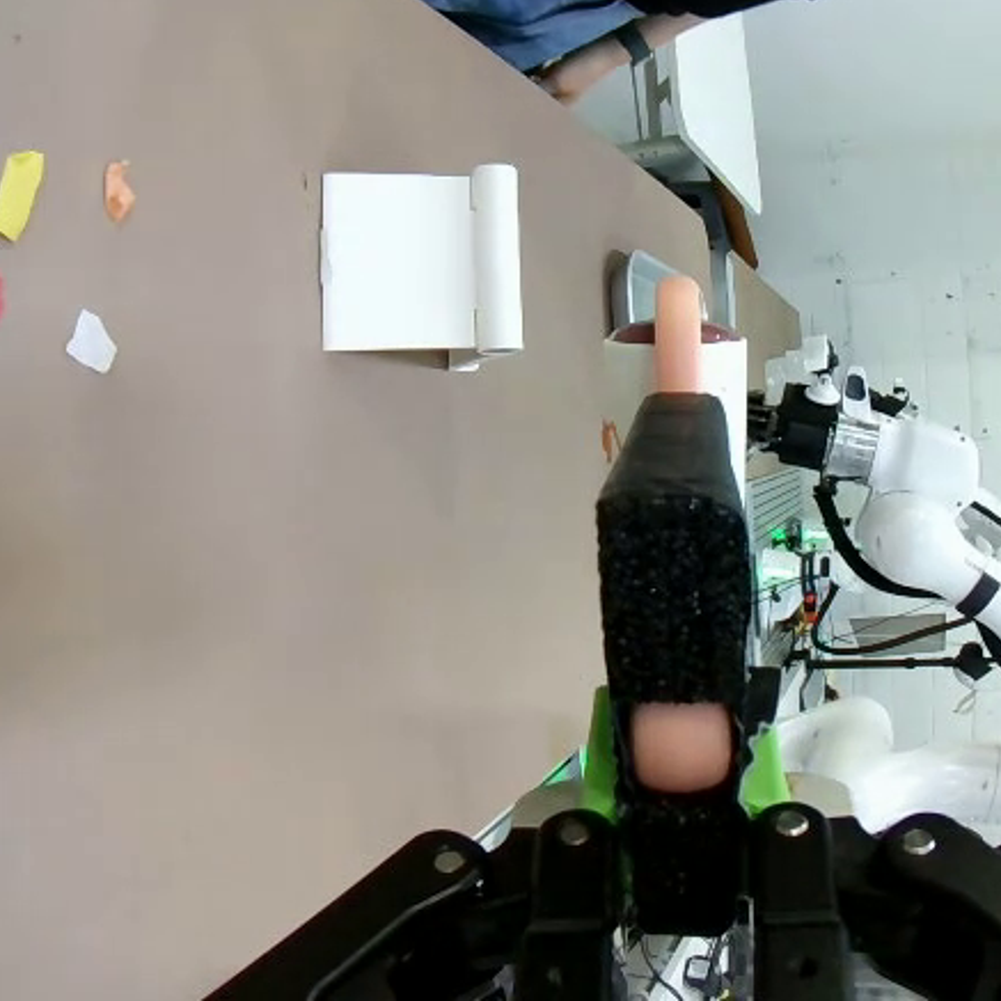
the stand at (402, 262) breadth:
11.2 centimeters
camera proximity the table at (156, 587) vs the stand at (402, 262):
the table
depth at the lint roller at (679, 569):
9.1 centimeters
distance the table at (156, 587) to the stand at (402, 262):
22.4 centimeters
